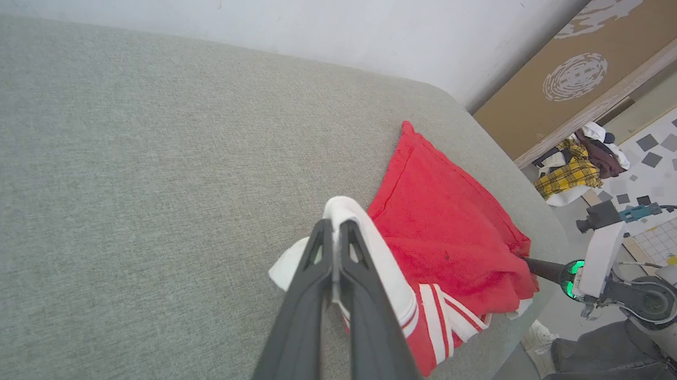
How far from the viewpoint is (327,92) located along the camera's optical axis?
37.6 centimetres

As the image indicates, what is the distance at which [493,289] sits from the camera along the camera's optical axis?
260 millimetres

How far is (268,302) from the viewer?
0.19 meters

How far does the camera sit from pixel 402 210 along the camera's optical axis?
28.6cm

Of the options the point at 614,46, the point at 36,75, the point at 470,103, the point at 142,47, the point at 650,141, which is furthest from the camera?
the point at 650,141

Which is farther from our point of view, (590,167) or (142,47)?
(590,167)

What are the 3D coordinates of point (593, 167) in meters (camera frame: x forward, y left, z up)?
(1.231, -1.178, 0.102)

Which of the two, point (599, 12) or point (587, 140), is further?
point (587, 140)

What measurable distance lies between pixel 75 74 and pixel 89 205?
14.0 centimetres

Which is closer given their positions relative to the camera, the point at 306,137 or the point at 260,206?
the point at 260,206

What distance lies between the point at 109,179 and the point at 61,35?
7.51 inches

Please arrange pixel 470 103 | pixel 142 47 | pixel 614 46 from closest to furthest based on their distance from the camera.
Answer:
1. pixel 142 47
2. pixel 614 46
3. pixel 470 103

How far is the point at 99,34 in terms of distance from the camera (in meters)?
0.28

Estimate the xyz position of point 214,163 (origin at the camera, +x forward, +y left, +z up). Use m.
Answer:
(0.229, 0.101, 0.021)

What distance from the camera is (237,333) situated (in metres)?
0.17

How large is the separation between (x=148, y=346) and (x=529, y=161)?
144.5 cm

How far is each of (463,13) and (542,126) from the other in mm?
533

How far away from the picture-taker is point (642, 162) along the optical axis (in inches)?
66.01

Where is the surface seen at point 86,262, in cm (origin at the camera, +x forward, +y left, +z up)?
(15.6, 14.1, -4.1)

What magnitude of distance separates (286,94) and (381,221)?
19.0 centimetres

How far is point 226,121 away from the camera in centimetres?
26.4

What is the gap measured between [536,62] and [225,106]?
1.11m

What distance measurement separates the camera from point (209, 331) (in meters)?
0.17
